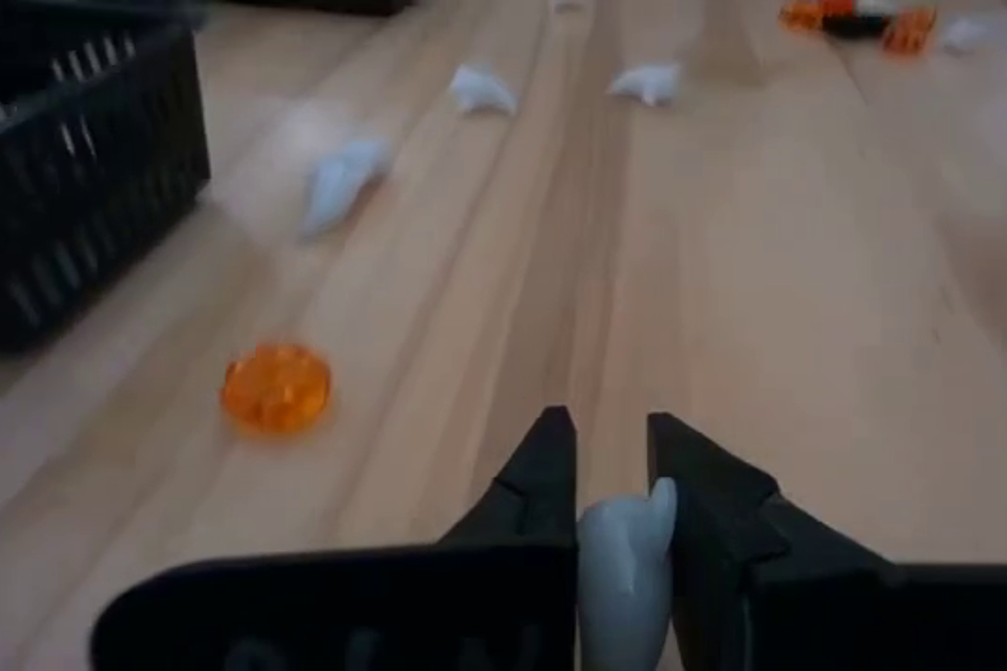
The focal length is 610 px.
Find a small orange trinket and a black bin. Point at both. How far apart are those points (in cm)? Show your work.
Small orange trinket: at (275, 394), depth ≈ 13.8 cm
Black bin: at (96, 133), depth ≈ 14.8 cm
Gap in the image plane ≈ 8.1 cm
Depth gap = 14.8 - 13.8 = 1.0 cm
Straight-line distance = √(gap in the image plane² + depth gap²) = √(8.1² + 1.0²) = 8.2 cm
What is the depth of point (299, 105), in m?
0.261
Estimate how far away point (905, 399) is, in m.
0.154
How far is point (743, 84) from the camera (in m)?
0.295
